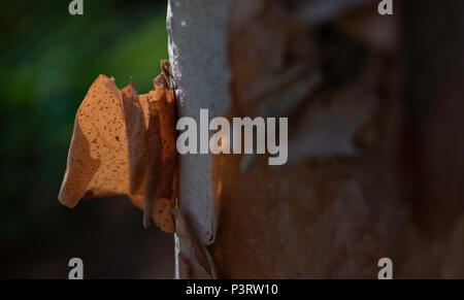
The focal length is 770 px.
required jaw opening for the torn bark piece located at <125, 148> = 5.0 centimeters
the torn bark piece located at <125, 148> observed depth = 36.8 centimeters
